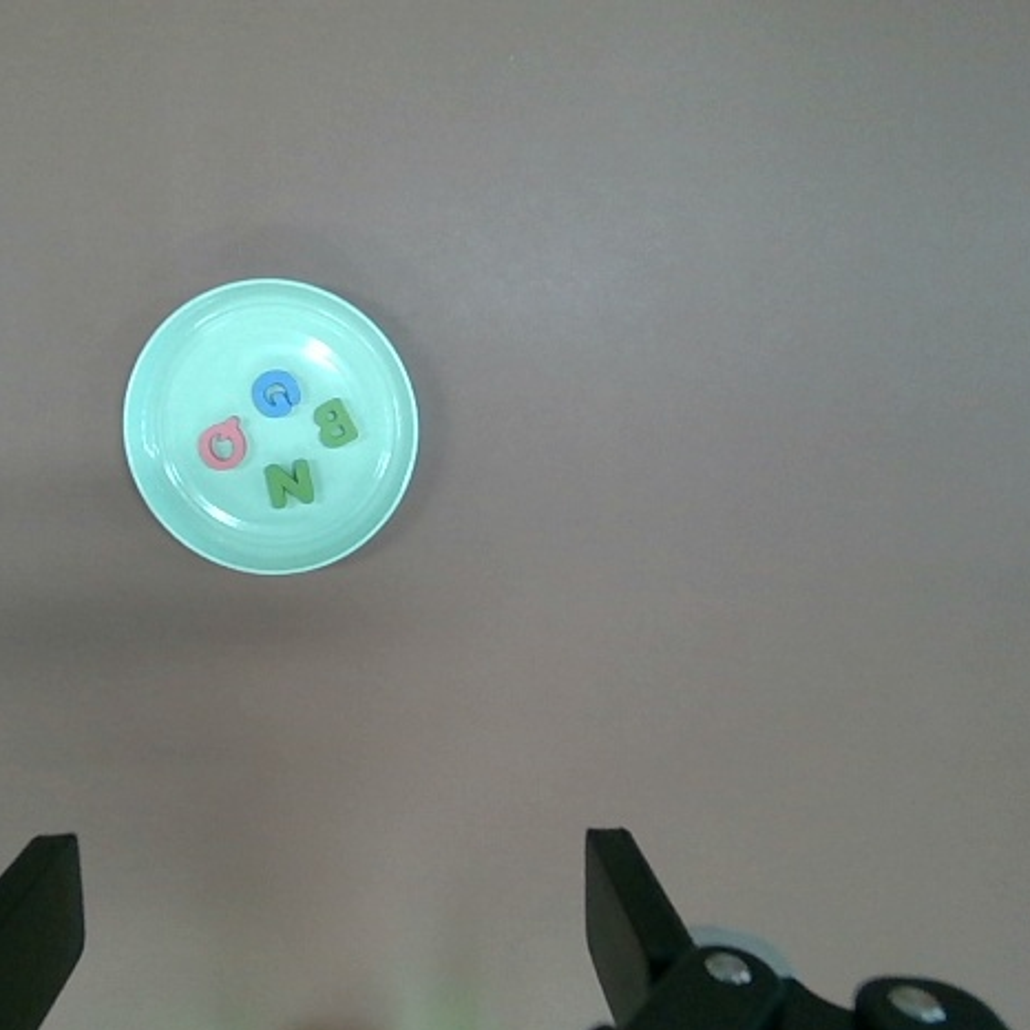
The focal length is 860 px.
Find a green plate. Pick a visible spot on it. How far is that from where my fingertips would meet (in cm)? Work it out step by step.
Where the fingertips would meet: at (333, 845), depth ≈ 16.4 cm
Green plate: at (268, 403), depth ≈ 58.8 cm
Forward = object depth - fingertip depth = 58.8 - 16.4 = 42.4 cm
Right of the fingertips ≈ -7.2 cm
Down from the fingertips ≈ -14.9 cm
Distance = √(forward² + right² + down²) = √(42.4² + (-7.2)² + (-14.9)²) = 45.5 cm
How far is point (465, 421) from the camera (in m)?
0.595
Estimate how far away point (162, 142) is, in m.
0.559
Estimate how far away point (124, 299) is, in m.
0.579
